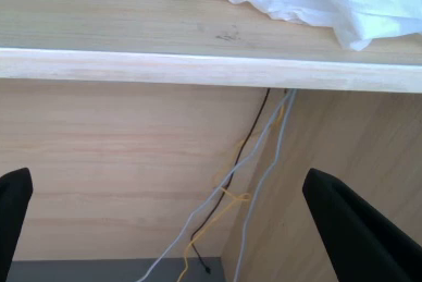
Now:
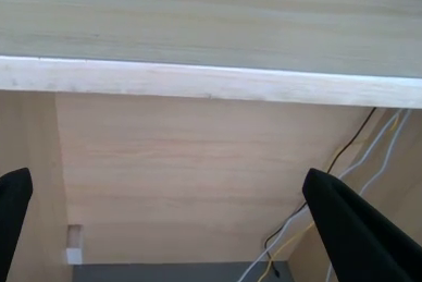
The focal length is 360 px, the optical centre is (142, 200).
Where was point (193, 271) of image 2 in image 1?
[121, 267]
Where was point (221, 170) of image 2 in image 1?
[126, 164]
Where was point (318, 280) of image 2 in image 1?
[239, 275]
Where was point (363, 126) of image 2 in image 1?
[259, 116]
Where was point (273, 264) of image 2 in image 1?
[201, 259]
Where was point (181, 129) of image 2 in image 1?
[72, 122]
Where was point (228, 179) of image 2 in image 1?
[136, 173]
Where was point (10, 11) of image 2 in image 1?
out of view
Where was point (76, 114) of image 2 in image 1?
out of view
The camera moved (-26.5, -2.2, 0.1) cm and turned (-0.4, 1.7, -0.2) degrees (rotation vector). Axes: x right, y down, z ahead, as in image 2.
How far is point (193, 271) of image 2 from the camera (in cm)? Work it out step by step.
In image 1: (121, 267)
Lens distortion: small
Corrected for the turn = (121, 267) rotated by (0.4, -1.7, 0.2) degrees = (110, 264)
Shift in x = 110 - 193 = -83 px
Pixels from centre = 110 - 142 = -32 px
Depth = (focal length × move right - pixels from centre × move ahead) / shift = (360 × (-26.5) - (-32) × 0.1) / (-83) = (-9540 - (-3.2)) / (-83) = -9536.8 / (-83) = 114.9 cm
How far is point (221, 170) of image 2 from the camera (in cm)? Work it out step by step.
In image 1: (126, 164)
Lens distortion: small
Corrected for the turn = (126, 164) rotated by (0.4, -1.7, 0.2) degrees = (115, 161)
Shift in x = 115 - 221 = -106 px
Pixels from centre = 115 - 142 = -27 px
Depth = (focal length × move right - pixels from centre × move ahead) / shift = (360 × (-26.5) - (-27) × 0.1) / (-106) = (-9540 - (-2.7)) / (-106) = -9537.3 / (-106) = 90.0 cm
